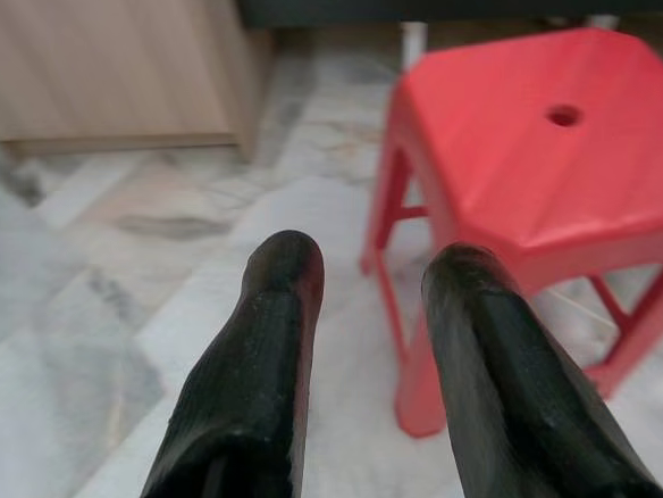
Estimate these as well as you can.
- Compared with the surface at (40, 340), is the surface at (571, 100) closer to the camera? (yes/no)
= Yes
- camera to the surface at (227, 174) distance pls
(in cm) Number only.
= 100.9
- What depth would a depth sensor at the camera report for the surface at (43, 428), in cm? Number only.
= 75.1
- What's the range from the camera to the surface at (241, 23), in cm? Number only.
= 92.4
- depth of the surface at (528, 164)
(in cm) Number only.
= 39.4
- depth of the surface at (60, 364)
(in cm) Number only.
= 80.9
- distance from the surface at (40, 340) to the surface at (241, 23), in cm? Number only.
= 71.7
